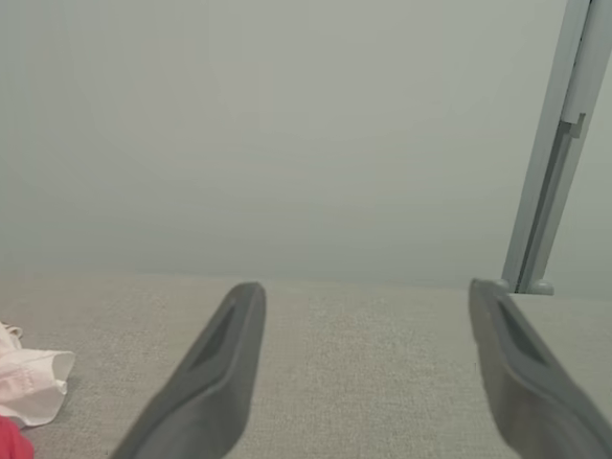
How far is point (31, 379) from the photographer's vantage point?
0.922 feet

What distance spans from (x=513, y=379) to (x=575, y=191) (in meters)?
0.727

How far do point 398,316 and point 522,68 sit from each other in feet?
1.344

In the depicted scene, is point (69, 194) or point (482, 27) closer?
point (482, 27)

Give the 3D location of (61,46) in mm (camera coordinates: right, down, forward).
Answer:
(-283, -213, 648)

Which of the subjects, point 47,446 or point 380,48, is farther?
point 380,48

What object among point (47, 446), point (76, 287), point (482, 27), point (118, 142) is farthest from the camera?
point (118, 142)

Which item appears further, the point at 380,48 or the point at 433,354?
the point at 380,48

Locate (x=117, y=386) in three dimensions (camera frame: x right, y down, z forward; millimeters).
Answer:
(-113, 95, 321)

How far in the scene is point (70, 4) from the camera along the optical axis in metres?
0.630

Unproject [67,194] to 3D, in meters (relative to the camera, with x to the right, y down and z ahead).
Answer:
(-0.308, -0.044, 0.717)

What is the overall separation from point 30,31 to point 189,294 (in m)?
0.409

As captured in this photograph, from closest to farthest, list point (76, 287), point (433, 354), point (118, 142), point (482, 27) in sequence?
point (433, 354)
point (76, 287)
point (482, 27)
point (118, 142)

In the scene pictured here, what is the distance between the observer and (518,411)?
2.86 inches

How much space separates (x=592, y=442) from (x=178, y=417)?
2.24 inches

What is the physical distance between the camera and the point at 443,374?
0.333 m

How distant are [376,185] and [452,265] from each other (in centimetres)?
17.2

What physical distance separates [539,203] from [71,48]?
0.640m

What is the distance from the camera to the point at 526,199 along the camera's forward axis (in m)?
0.707

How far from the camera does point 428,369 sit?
1.109 ft

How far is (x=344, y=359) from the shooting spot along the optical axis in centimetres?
35.0

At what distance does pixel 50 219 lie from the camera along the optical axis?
73.1 cm

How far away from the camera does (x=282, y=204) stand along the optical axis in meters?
0.714
